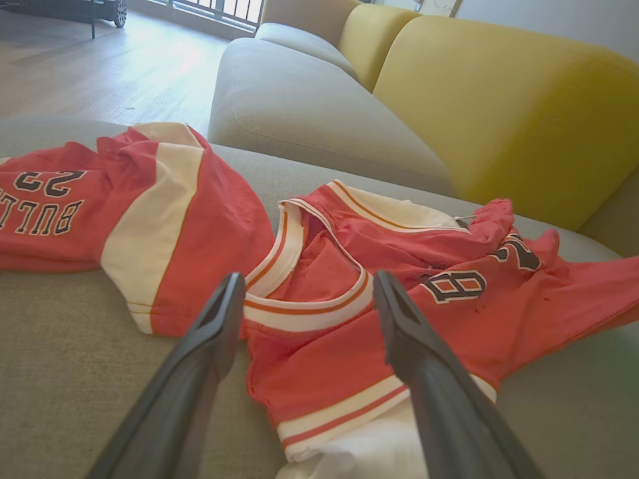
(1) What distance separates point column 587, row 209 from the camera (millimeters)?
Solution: About 776 mm.
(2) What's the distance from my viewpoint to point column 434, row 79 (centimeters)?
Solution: About 108.3 cm.
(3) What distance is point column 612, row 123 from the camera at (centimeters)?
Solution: About 66.3 cm.
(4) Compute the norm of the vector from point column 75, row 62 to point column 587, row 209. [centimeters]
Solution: About 212.2 cm.
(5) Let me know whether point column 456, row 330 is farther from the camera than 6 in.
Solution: Yes.
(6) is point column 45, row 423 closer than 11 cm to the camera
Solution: No.
